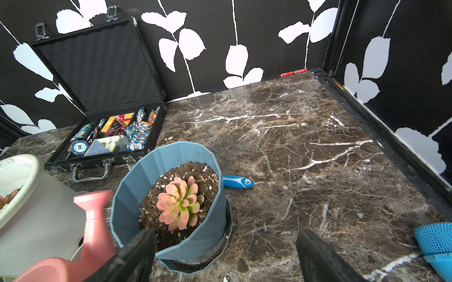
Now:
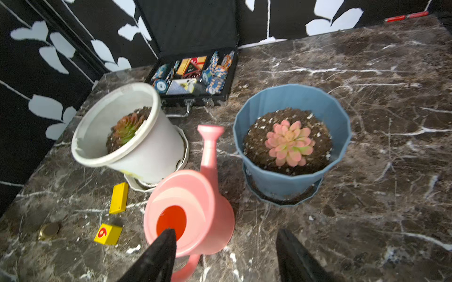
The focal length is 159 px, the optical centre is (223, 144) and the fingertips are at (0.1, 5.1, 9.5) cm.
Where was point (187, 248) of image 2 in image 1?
out of view
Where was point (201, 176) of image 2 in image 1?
[60, 264]
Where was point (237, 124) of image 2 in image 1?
[124, 189]
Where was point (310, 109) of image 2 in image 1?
[205, 161]
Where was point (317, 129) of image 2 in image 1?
[209, 182]
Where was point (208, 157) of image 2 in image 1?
[91, 231]
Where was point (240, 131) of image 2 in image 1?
[131, 196]
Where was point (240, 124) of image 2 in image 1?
[130, 187]
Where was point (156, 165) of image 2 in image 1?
[36, 255]
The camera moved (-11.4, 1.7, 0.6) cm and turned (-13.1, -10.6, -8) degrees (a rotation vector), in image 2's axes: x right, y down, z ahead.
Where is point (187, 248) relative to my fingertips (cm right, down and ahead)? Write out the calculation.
Same point in image 1: out of view, so can't triangulate
Depth by eye ≈ 16.9 cm
Right of the camera ≈ -3.9 cm
Down from the camera ≈ 10.3 cm
From the fingertips = (right, down, depth) − fingertips = (-3.9, 10.3, 16.9) − (0.1, 5.1, 9.5) = (-4.0, 5.2, 7.4) cm
Between the fingers? no
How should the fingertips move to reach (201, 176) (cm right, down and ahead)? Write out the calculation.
Same point in image 1: (60, 264)
Lens distortion: small
With the camera's turn undone = (60, 264) rotated by (13.1, 10.6, 8) degrees = (115, 187)
Disparity in x = 115 − 201 = -86 px
Pixels from centre = 115 − 223 = -108 px
Depth = (focal length × move right − pixels from centre × move ahead) ÷ disparity = (159 × (-11.4) − (-108) × 0.6) ÷ (-86) = (-1812.6 − (-64.8)) ÷ (-86) = -1747.8 ÷ (-86) = 20.3 cm
Right of the camera ≈ -2.9 cm
Down from the camera ≈ 3.8 cm
From the fingertips = (right, down, depth) − fingertips = (-2.9, 3.8, 20.3) − (0.1, 5.1, 9.5) = (-3.0, -1.3, 10.8) cm
Between the fingers? no
